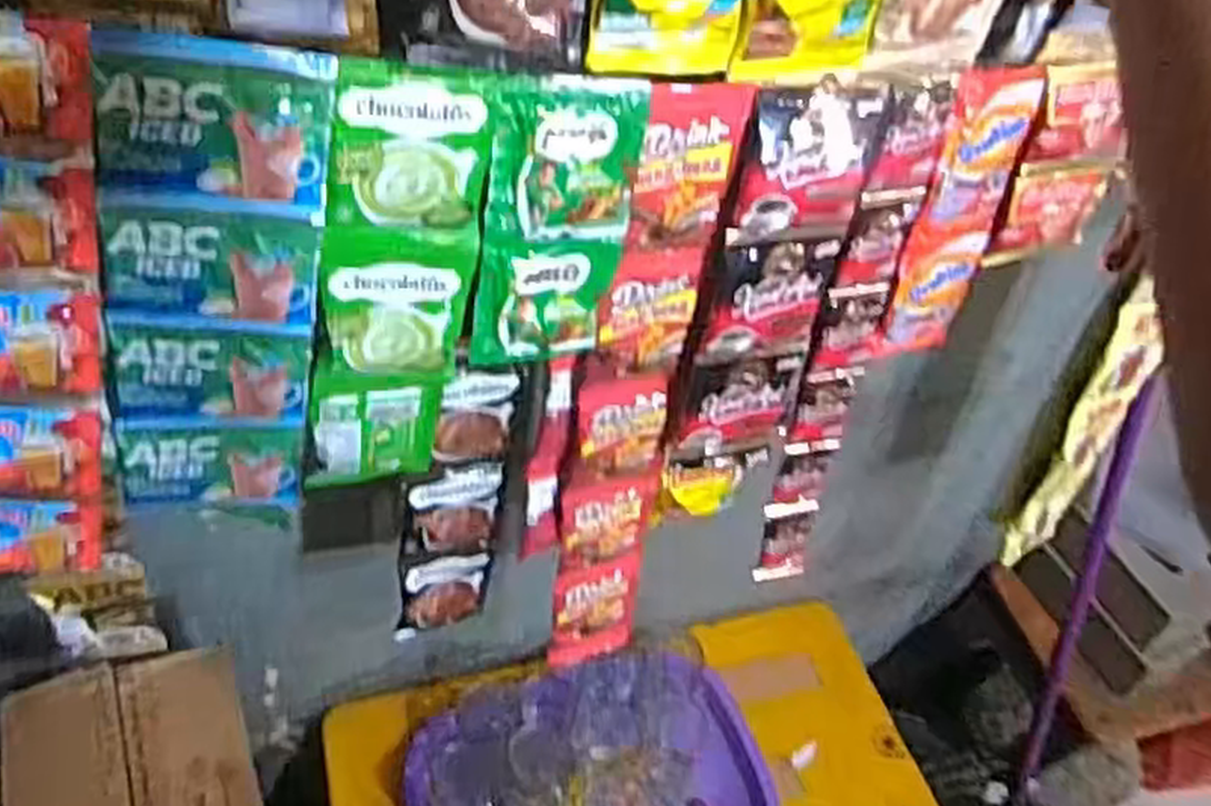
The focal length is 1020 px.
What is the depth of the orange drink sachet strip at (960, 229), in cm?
74.1
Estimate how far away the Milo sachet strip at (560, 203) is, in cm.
63.7
